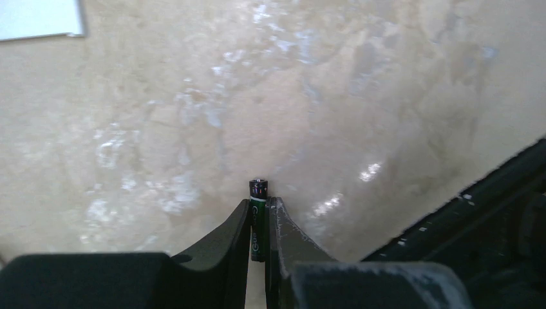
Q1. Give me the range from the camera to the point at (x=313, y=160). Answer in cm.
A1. around 15.4cm

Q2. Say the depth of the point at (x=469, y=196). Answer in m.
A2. around 0.159m

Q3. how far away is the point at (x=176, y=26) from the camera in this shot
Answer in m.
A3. around 0.146m

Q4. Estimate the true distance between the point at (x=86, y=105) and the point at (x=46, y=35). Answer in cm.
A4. around 4.0cm

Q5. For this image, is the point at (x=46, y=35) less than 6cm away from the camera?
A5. no

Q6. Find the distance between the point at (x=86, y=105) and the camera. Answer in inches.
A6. around 5.7in

